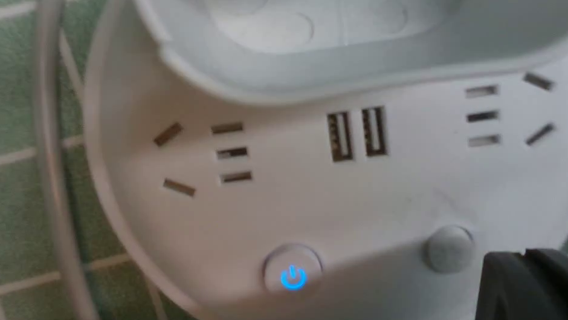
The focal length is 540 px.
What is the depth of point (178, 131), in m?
0.130
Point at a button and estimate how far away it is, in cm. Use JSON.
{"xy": [292, 267], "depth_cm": 14.1}
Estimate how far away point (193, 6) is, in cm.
10.9
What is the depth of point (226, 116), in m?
0.130
